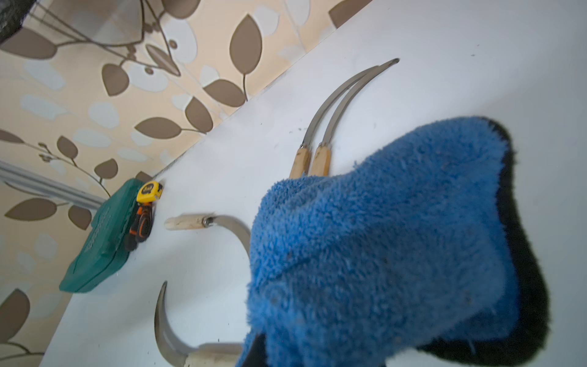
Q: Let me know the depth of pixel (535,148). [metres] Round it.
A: 0.17 metres
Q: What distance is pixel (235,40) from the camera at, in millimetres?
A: 458 millimetres
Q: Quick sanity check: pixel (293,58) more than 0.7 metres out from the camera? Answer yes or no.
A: no
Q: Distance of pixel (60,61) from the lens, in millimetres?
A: 432 millimetres
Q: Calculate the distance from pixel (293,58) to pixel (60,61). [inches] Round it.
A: 19 inches
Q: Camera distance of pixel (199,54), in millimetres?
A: 464 millimetres
